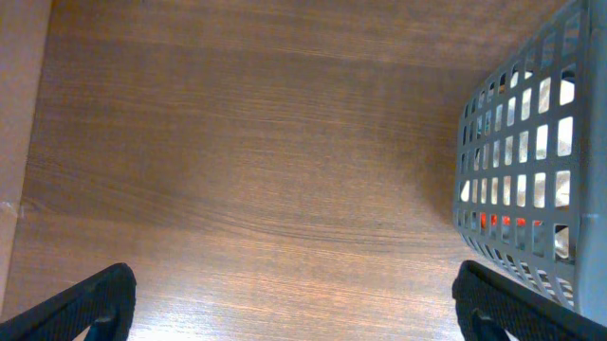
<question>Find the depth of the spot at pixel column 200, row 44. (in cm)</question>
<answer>Around 47.1 centimetres.</answer>
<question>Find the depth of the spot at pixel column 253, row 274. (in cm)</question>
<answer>Around 44.1 centimetres.</answer>
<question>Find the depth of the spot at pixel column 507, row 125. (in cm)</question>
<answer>Around 27.5 centimetres.</answer>
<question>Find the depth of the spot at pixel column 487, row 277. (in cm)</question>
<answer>Around 7.6 centimetres.</answer>
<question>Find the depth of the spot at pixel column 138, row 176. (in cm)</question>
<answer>Around 46.1 centimetres.</answer>
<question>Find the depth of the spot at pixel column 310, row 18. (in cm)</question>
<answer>Around 46.2 centimetres.</answer>
